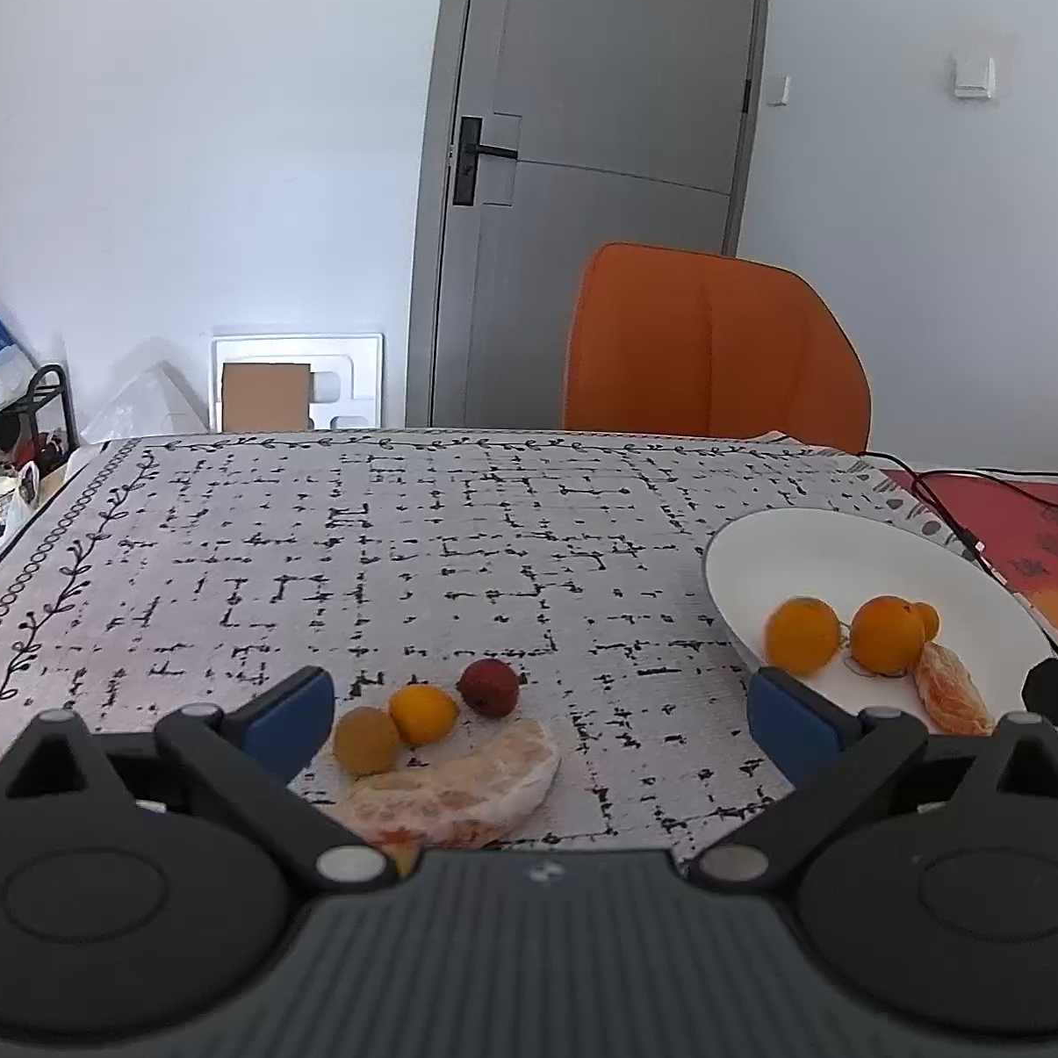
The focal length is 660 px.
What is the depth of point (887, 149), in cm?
104.9
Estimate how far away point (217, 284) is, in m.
1.454
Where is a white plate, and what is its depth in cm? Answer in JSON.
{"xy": [815, 547], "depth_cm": 36.8}
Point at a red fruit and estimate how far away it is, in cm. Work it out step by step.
Position in the image: (490, 685)
Endpoints: (468, 665), (513, 710)
Apparent size = sqrt((513 - 468)**2 + (710 - 665)**2) = 64 px
Physical size ~ 2.6 cm
Distance from the camera = focal length * physical size / apparent size = 660 * 2.6 / 64 = 26.8 cm
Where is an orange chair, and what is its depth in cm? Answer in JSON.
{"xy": [714, 345], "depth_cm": 84.2}
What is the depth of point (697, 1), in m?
1.323
